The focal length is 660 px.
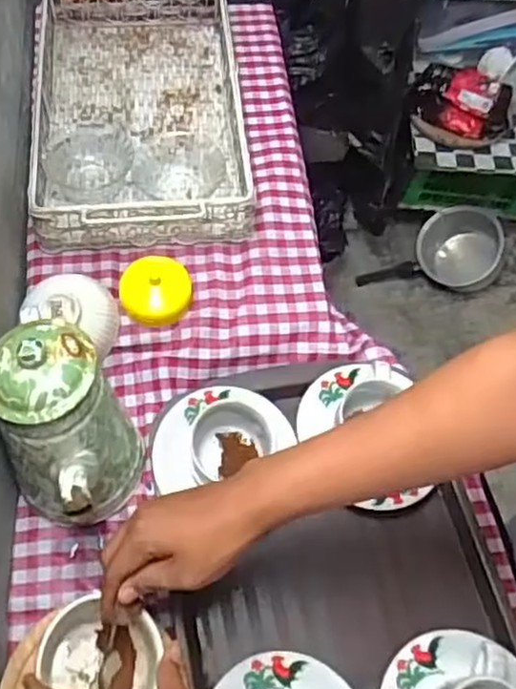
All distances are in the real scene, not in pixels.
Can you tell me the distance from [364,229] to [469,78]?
0.478 meters

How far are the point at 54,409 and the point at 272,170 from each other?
0.460 meters

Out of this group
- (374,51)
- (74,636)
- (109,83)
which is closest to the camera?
(74,636)

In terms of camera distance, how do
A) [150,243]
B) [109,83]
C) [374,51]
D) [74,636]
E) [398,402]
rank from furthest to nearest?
[374,51]
[109,83]
[150,243]
[74,636]
[398,402]

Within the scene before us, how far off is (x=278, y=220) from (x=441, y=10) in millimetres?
872

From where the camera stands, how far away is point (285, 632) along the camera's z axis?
0.692 meters

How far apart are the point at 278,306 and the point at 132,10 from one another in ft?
1.706

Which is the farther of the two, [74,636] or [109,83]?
[109,83]

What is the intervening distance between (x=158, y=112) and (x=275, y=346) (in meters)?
0.374

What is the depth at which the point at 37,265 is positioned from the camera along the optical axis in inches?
29.59

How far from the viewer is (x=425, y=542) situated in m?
0.704

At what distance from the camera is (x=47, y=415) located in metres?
0.521

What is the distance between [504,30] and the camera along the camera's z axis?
4.703ft

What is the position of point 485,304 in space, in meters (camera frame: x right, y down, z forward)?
(0.554, -0.107, 1.719)

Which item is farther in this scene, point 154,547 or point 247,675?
point 247,675

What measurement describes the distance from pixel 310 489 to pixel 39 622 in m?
0.296

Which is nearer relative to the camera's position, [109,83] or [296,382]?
[296,382]

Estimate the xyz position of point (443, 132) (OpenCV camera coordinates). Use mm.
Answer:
(382, -442, 1376)

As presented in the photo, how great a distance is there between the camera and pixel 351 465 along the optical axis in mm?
488

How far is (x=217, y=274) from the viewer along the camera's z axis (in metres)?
0.772

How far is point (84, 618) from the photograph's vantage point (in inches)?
23.50

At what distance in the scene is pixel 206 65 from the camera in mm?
916

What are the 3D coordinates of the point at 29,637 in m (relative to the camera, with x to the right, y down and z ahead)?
(-0.203, 0.254, 0.604)
